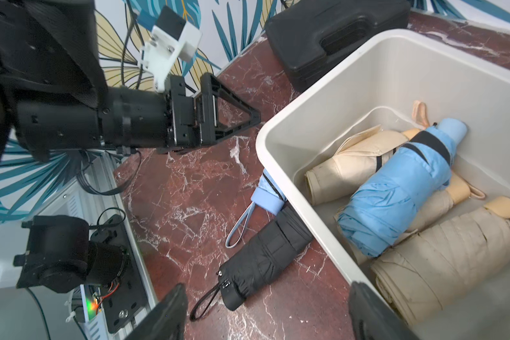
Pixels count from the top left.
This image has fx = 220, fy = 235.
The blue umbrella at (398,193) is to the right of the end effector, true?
Yes.
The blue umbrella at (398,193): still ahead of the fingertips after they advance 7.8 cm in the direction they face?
Yes.
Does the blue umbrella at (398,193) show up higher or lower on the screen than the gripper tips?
Higher.
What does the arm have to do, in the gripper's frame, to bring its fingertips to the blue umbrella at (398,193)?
13.2 cm right, 3.3 cm down and 13.0 cm forward.
